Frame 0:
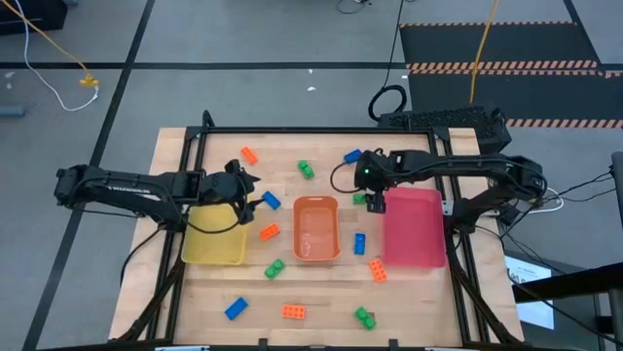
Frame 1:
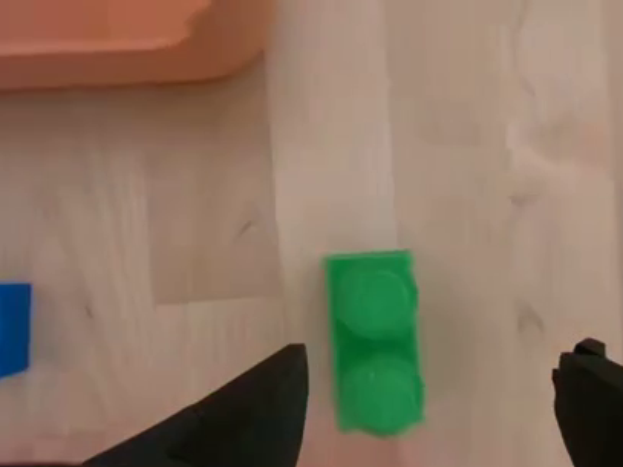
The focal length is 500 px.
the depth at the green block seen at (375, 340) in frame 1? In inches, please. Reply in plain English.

I'd estimate 6.2 inches.

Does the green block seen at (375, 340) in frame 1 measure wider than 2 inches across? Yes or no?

no

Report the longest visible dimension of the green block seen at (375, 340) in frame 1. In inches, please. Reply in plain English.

It's about 2.3 inches long.

